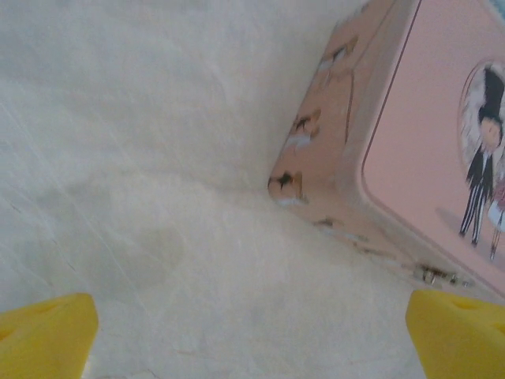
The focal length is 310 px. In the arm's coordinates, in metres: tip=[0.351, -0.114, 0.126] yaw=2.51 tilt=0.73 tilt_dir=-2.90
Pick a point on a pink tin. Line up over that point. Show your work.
Pink tin: pixel (391, 161)
Going straight down, the gripper lands at: (159, 262)
Offset right in the image ≈ 0.094 m
Offset up in the image ≈ 0.055 m
Image right, in the arm's axes = (cos(yaw), sin(yaw)) = (cos(2.51), sin(2.51)) = (-0.807, 0.590)
Image up, in the arm's axes = (-sin(yaw), cos(yaw)) = (-0.590, -0.807)
Move = offset right * image right + offset up * image up = 0.094 * (-0.807, 0.590) + 0.055 * (-0.590, -0.807) = (-0.108, 0.011) m
Target = tip + move = (0.351, -0.114) + (-0.108, 0.011) = (0.243, -0.103) m
Length of the move = sqrt((-0.108)^2 + 0.011^2) = 0.109 m
Already lined up (within 0.02 m)? 0.109 >= 0.02, so no
